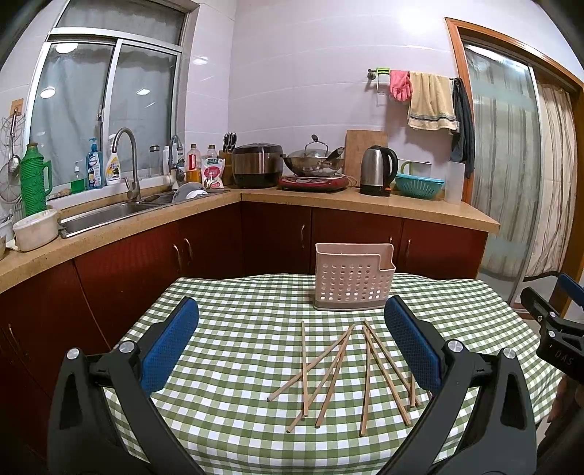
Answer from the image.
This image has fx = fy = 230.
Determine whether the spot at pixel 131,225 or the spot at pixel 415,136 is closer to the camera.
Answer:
the spot at pixel 131,225
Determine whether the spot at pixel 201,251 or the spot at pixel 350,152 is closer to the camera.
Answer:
the spot at pixel 201,251
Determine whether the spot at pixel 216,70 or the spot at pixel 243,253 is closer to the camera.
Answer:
the spot at pixel 243,253
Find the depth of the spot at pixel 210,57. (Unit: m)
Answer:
around 1.250m
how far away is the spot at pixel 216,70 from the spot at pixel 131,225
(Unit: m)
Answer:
around 1.517m
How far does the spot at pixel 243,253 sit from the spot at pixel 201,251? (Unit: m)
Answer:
around 0.302m
